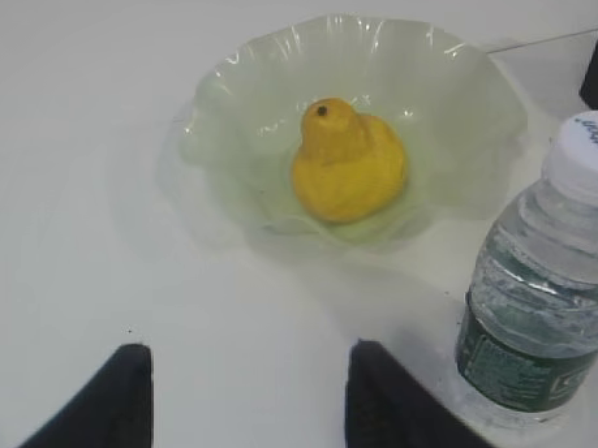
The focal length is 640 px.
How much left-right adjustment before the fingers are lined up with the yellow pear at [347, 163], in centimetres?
right 6.3
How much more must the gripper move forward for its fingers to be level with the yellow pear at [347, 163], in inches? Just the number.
10.9
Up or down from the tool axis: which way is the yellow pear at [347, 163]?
down
